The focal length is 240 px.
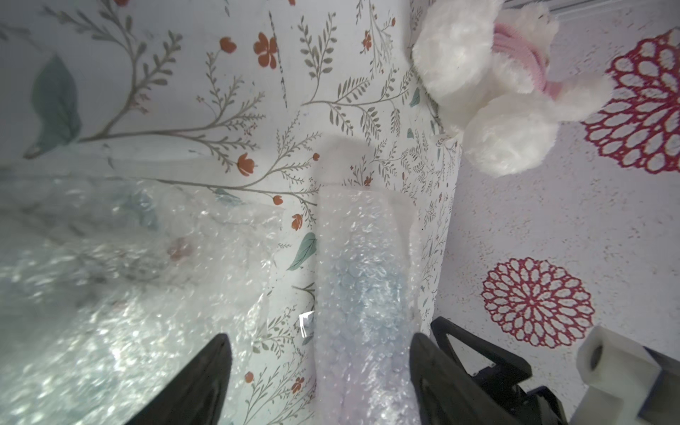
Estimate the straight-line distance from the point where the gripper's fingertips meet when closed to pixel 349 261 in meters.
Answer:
0.081

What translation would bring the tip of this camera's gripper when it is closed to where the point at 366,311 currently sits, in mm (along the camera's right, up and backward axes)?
(31, -18, -77)

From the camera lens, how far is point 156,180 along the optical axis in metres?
0.103

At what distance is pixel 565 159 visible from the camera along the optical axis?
0.457 meters

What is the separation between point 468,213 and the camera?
56.9cm

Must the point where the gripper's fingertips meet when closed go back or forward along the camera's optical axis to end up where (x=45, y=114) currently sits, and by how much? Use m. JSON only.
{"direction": "back", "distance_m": 0.018}

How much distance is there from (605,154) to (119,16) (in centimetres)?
66.8

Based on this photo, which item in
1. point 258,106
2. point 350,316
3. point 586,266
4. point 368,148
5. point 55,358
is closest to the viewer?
point 55,358

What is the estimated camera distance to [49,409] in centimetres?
8.8

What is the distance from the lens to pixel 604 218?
42.6cm

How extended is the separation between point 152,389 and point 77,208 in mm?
85

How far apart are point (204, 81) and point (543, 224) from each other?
629 millimetres

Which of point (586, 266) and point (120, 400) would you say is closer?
point (120, 400)

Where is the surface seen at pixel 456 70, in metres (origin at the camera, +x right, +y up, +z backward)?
(0.120, 0.118, -0.213)

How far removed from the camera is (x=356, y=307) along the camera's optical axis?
0.172m

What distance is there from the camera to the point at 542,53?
309 mm

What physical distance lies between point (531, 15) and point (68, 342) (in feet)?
1.713

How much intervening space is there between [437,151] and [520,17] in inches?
7.28

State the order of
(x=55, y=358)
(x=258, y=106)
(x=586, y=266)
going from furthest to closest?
1. (x=586, y=266)
2. (x=258, y=106)
3. (x=55, y=358)

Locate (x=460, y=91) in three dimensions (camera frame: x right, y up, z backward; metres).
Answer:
(0.143, 0.116, -0.247)

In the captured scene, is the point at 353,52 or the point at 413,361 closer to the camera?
the point at 413,361

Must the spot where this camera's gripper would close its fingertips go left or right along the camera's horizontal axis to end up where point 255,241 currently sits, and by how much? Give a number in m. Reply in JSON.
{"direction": "left", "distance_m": 0.042}

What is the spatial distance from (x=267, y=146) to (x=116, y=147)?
6.9 centimetres

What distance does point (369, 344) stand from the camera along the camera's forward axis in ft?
0.560

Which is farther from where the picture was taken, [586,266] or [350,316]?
[586,266]

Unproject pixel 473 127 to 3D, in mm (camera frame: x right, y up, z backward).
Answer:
(150, 78, -237)

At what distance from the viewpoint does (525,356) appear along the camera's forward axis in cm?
50.8
